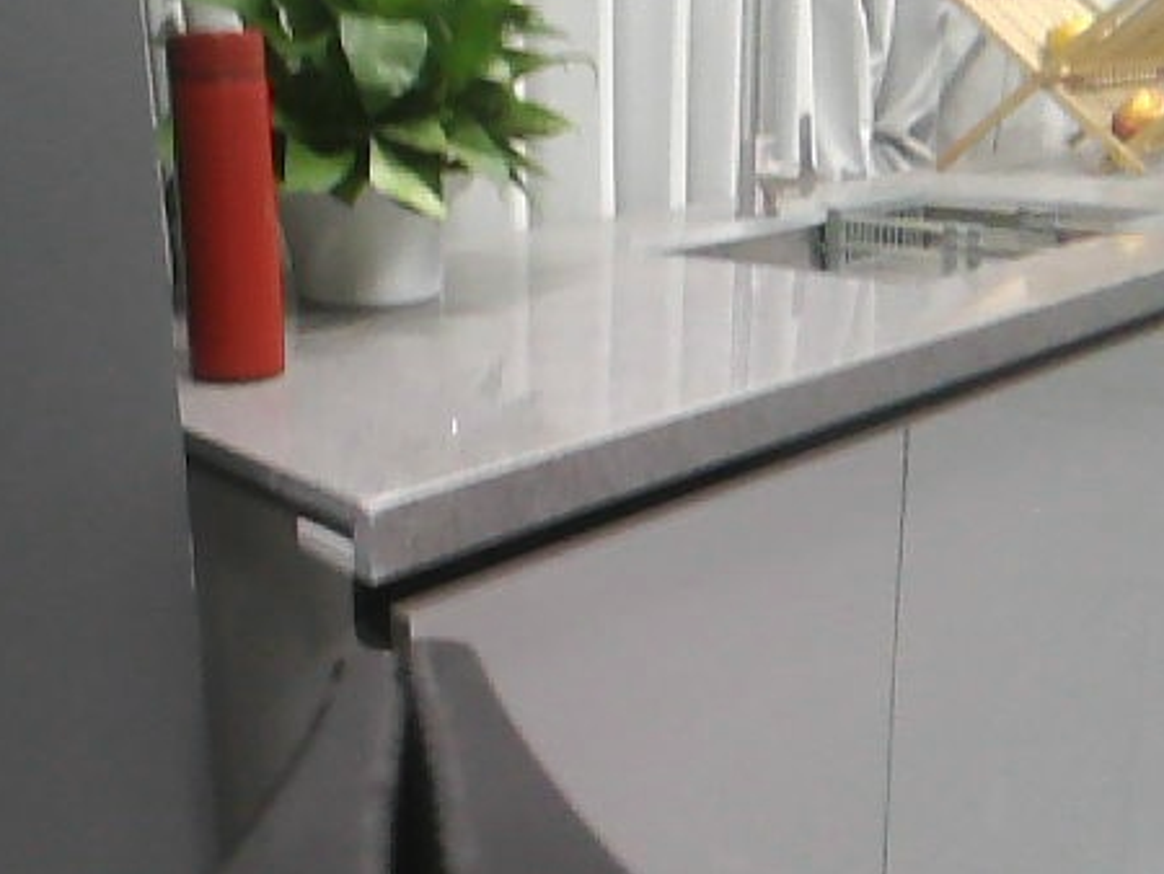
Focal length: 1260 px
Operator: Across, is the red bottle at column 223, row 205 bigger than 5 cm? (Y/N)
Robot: Y
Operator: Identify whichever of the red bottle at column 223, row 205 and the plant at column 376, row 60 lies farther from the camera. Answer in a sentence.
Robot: Of the red bottle at column 223, row 205 and the plant at column 376, row 60, the more distant from the viewpoint is the plant.
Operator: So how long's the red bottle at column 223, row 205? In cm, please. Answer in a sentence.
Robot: The object referred to as the red bottle at column 223, row 205 is roughly 24.9 cm long.
